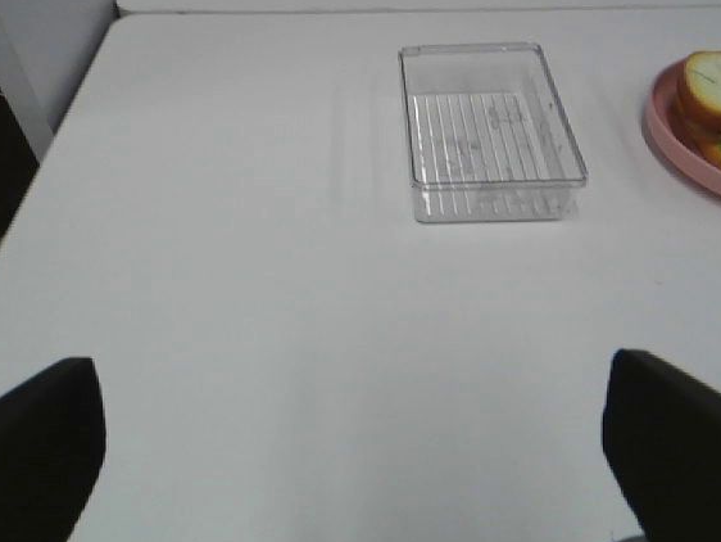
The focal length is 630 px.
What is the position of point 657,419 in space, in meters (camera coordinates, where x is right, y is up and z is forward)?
(0.048, -0.024, 0.106)

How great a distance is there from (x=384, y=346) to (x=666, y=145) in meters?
0.31

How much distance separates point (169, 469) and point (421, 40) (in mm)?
507

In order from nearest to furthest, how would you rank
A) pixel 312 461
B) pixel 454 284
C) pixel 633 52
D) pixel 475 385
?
1. pixel 312 461
2. pixel 475 385
3. pixel 454 284
4. pixel 633 52

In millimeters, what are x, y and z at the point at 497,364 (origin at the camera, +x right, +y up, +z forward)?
(92, -62, 433)

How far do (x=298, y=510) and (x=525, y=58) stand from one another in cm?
44.8

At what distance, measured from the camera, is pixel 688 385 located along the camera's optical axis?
10.3cm

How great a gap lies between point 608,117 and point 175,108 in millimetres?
416

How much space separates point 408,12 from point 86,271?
465mm

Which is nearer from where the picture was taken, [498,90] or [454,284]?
[454,284]

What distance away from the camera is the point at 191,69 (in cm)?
65.1

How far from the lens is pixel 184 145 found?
575 millimetres

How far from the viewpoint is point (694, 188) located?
21.18 inches

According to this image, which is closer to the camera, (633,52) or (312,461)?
(312,461)

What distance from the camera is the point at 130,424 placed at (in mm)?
405

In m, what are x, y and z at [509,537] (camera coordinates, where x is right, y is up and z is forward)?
(0.082, -0.146, 0.363)

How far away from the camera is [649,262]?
0.49m

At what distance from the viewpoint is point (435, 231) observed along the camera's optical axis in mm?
508

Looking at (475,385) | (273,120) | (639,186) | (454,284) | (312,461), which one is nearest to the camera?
(312,461)

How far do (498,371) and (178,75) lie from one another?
1.457ft

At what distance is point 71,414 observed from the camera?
0.11 metres

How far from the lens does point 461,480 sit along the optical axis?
382mm
